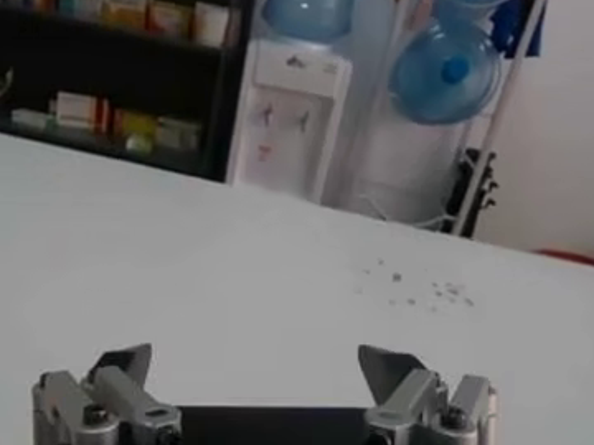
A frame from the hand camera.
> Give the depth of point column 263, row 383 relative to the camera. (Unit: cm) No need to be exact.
36 cm
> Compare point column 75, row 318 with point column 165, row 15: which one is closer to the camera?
point column 75, row 318
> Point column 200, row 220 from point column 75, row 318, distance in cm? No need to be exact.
22 cm
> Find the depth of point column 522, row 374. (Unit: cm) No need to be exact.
44 cm
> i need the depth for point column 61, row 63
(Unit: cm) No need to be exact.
187 cm
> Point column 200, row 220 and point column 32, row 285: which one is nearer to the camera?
point column 32, row 285
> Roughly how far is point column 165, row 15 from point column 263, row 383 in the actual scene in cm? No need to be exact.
164 cm
